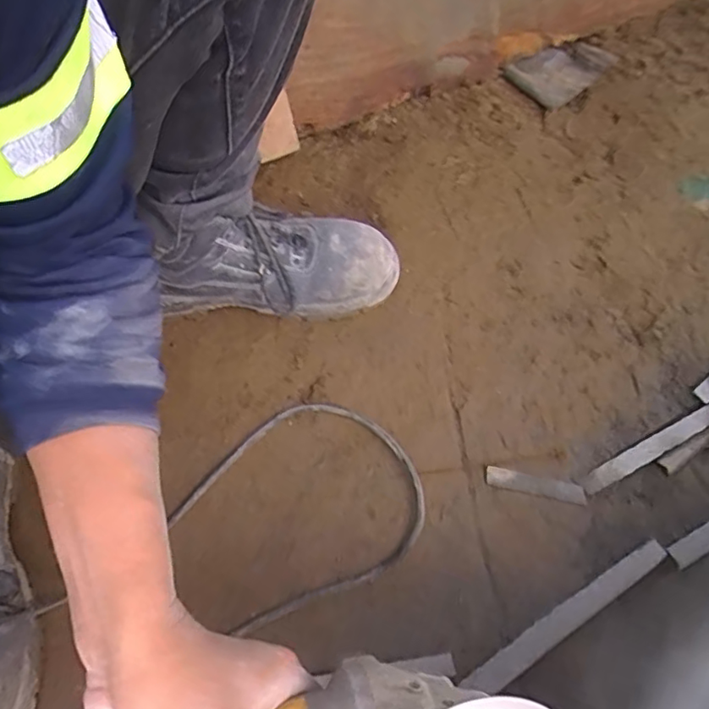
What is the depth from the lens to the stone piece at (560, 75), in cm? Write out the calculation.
Edges: (519, 90), (614, 55)
Physical span across the view ≈ 13.8 cm
Span in the image = √((614 - 519)² + (90 - 55)²) = 101 px
Focal length ≈ 550 px
Depth = focal length × physical span / span in the image = 550 × 13.8 / 101 = 75.1 cm
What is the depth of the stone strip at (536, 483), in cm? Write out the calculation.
Edges: (485, 475), (586, 495)
Physical span across the view ≈ 9.7 cm
Span in the image = √((586 - 485)² + (495 - 475)²) = 103 px
Depth = focal length × physical span / span in the image = 550 × 9.7 / 103 = 51.8 cm
